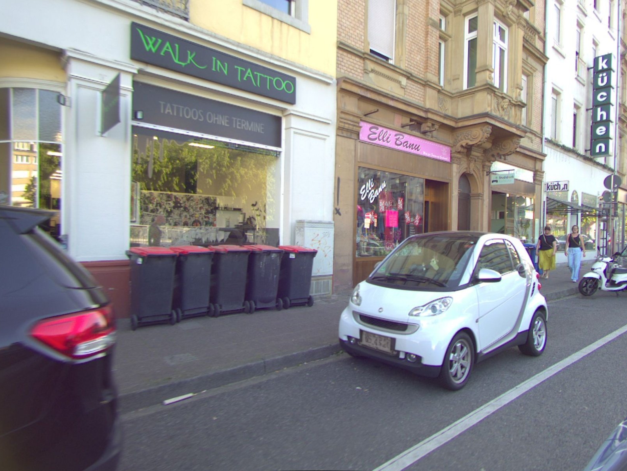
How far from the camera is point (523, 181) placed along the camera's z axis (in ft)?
47.0

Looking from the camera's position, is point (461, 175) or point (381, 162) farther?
point (461, 175)

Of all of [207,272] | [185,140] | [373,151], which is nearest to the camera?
[207,272]

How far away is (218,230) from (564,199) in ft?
46.8

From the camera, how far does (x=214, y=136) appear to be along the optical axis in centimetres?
687

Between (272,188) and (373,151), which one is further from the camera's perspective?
(373,151)

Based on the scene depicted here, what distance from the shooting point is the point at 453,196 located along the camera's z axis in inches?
443

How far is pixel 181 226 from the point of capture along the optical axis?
962 cm

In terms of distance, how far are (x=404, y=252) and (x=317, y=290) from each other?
3.04 meters

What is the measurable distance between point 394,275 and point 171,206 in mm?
6649

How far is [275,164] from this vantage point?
7.99 metres

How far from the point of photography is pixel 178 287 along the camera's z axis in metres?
5.87

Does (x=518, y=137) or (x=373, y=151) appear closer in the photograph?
(x=373, y=151)

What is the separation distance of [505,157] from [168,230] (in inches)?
438

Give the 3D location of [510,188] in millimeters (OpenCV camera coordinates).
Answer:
(6953, -1584, 13648)

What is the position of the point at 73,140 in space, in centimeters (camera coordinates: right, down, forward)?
(-328, -125, 535)

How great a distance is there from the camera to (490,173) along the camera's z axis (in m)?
12.6

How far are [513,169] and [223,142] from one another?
11.2m

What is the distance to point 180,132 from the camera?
6499mm

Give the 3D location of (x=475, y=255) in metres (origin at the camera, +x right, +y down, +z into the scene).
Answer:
(1.75, 0.21, 4.18)

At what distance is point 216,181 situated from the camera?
1192cm

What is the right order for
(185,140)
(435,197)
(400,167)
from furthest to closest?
(435,197) → (400,167) → (185,140)

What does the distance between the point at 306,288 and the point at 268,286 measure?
798 mm
